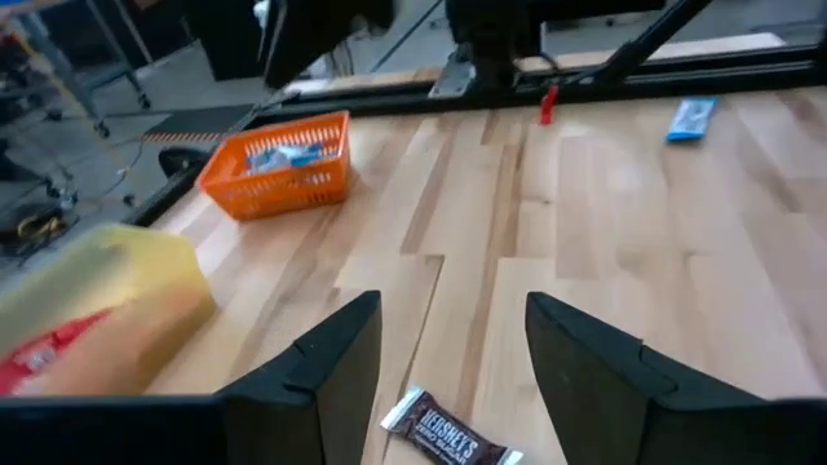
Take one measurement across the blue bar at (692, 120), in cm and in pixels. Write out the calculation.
Real size ~ 3.4 cm
Edge pixels: (675, 114), (707, 125)
Apparent size = sqrt((707 - 675)**2 + (125 - 114)**2) = 34 px
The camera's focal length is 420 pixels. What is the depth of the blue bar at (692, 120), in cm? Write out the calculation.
Depth = focal length * real size / apparent size = 420 * 3.4 / 34 = 42.0 cm
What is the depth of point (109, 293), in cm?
37.8
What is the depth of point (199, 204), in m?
0.501
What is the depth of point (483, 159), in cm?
45.6
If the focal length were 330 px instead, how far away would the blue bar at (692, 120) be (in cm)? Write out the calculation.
Depth = focal length * real size / apparent size = 330 * 3.4 / 34 = 33.0 cm
